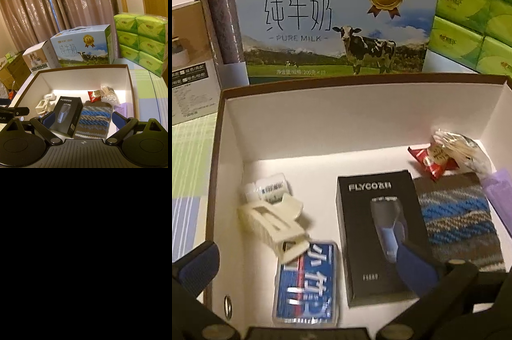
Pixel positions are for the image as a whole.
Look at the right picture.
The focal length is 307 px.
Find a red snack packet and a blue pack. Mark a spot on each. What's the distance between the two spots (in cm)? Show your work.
Red snack packet: pixel (433, 163), depth ≈ 33.4 cm
Blue pack: pixel (306, 289), depth ≈ 25.4 cm
Difference in the image plane ≈ 18.4 cm
Depth difference = 33.4 - 25.4 = 8.0 cm
Distance = sqrt(difference in the image plane^2 + depth difference^2) = sqrt(18.4^2 + 8.0^2) = 20.1 cm
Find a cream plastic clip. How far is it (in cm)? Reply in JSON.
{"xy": [275, 221], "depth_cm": 29.1}
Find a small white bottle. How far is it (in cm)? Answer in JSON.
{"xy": [270, 189], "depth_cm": 32.7}
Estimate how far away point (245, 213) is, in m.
0.30
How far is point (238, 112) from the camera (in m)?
0.31
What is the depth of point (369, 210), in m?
0.28
